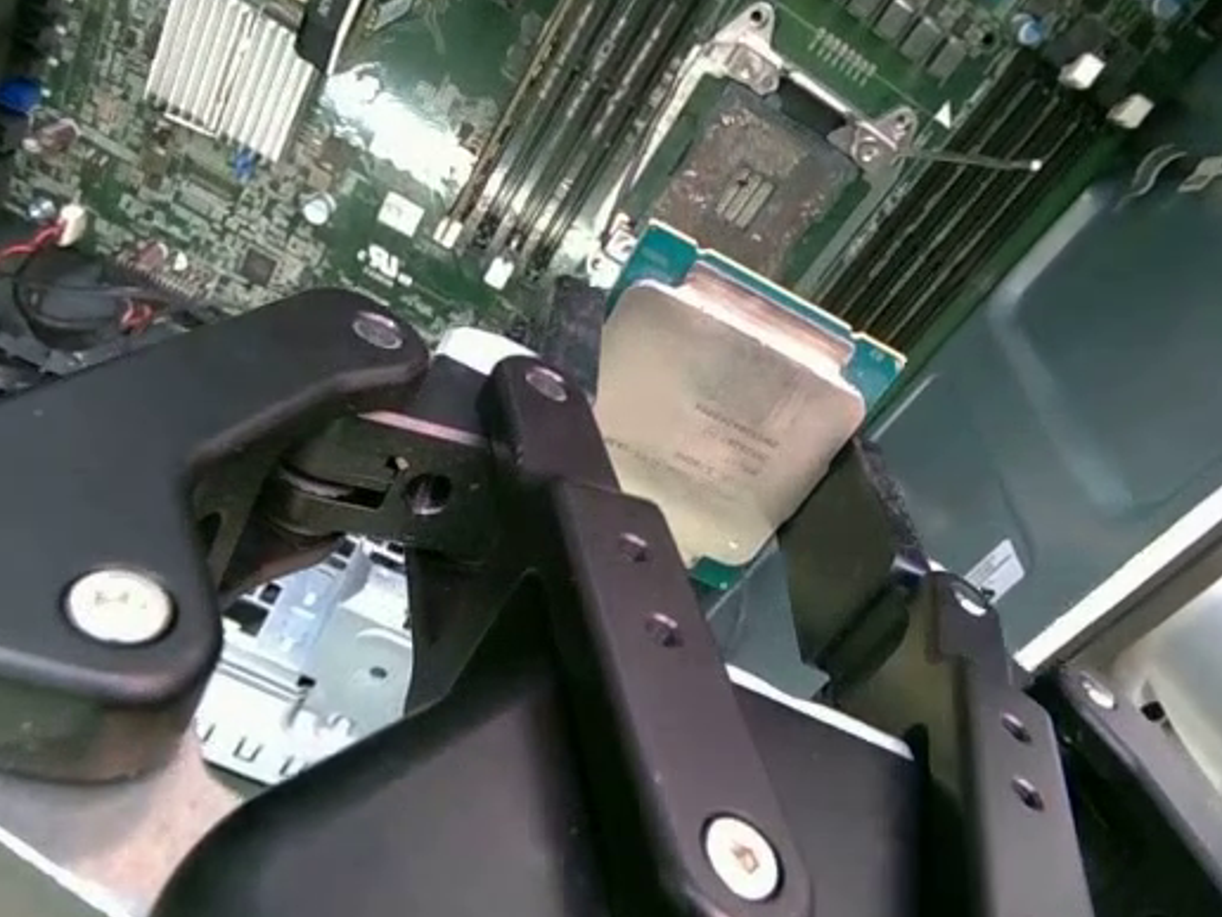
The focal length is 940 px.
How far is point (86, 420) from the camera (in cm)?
7.2
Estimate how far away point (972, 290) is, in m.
0.324
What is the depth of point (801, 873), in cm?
6.3
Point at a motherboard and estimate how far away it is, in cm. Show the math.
Location: (436, 110)
Edges: (31, 127), (1137, 127)
Size in pixels = 1137 - 31 = 1106 px
Actual size ≈ 35.1 cm
Depth = focal length × actual size / size in pixels = 940 × 35.1 / 1106 = 29.8 cm
